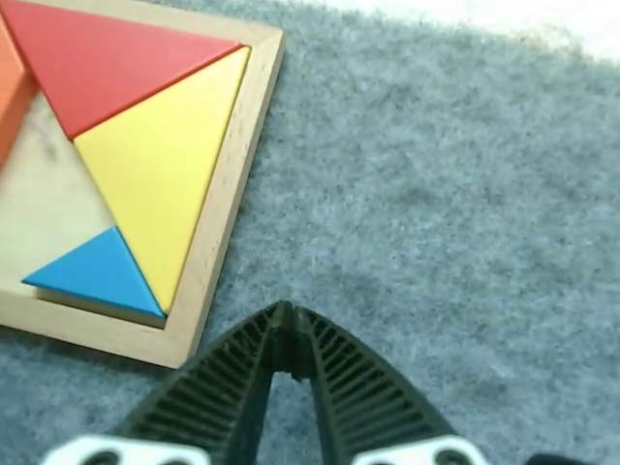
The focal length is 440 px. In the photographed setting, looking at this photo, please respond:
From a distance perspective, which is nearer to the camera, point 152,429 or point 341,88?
point 152,429

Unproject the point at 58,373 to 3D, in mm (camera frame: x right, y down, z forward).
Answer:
(-81, 43, 135)

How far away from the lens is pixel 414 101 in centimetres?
15.3

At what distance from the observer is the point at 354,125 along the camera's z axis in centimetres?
15.2

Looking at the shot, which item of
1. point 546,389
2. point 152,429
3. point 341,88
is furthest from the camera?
point 341,88

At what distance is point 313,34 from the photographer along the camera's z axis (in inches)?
6.30

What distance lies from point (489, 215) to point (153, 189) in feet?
0.358

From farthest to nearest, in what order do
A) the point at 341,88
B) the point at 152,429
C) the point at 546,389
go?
the point at 341,88 → the point at 546,389 → the point at 152,429

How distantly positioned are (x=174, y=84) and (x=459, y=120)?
0.097 meters

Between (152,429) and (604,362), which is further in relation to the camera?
(604,362)

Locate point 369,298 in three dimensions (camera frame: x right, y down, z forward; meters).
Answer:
(0.015, 0.021, 0.139)

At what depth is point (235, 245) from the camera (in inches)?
5.63

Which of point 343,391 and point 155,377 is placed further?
point 155,377

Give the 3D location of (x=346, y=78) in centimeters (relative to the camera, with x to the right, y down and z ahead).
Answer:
(0.9, -5.5, 15.6)

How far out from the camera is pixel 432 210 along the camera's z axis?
0.145 metres

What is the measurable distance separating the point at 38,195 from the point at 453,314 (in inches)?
5.53

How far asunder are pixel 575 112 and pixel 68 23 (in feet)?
0.585

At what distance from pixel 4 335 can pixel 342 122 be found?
0.129 metres

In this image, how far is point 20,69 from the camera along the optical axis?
0.483 ft

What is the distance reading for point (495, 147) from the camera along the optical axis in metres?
0.149

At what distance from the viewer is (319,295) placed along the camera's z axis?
0.139m

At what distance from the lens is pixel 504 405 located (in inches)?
5.20

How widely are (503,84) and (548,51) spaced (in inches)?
0.86
